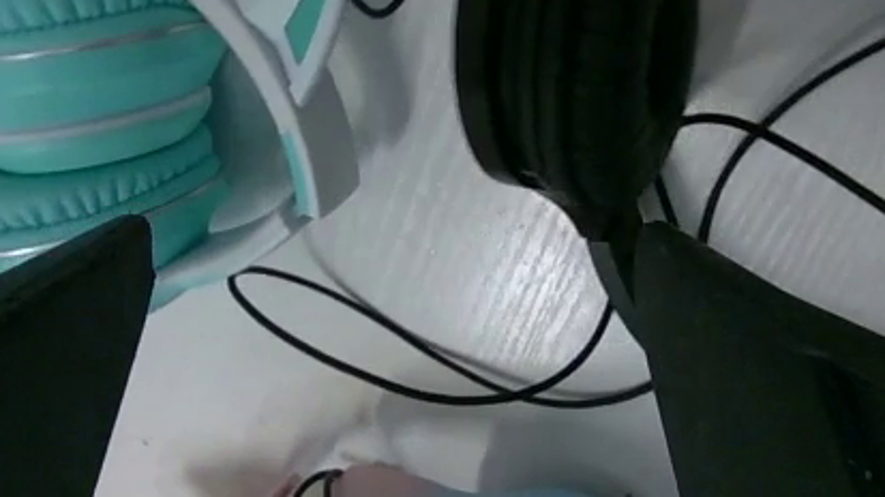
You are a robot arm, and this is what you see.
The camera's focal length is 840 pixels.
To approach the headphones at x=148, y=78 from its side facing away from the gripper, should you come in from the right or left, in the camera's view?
left
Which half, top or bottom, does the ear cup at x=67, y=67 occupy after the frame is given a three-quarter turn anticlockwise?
top
